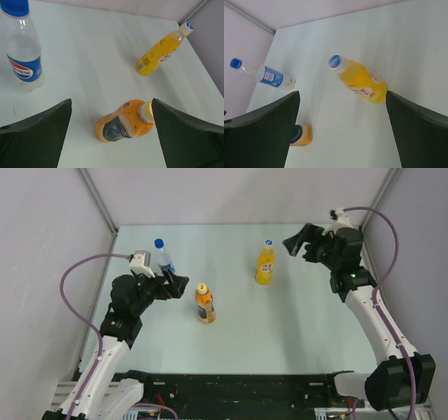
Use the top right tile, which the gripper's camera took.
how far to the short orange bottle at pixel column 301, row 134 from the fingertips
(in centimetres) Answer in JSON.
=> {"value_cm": 37.1}
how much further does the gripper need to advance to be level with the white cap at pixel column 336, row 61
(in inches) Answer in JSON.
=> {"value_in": 4.1}
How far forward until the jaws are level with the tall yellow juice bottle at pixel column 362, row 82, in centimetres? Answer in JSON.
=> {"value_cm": 10.4}
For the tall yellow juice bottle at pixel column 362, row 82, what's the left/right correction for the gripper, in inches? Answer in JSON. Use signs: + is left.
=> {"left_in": -1.6}
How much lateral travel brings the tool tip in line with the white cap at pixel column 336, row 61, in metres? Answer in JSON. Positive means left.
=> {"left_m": 0.011}
